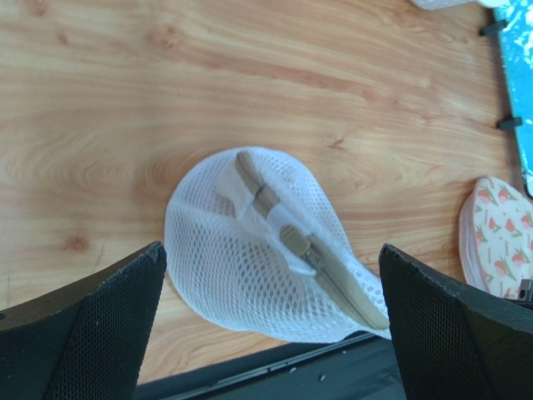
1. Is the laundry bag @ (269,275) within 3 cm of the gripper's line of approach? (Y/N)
N
